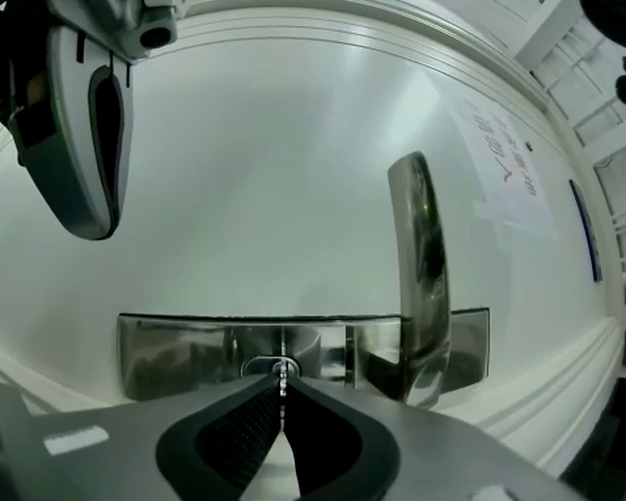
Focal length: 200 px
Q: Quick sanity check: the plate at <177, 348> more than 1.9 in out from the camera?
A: yes
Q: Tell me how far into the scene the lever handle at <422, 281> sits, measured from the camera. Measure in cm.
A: 9.1
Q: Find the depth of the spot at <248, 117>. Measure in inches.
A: 7.3
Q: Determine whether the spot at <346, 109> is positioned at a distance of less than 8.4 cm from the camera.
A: no
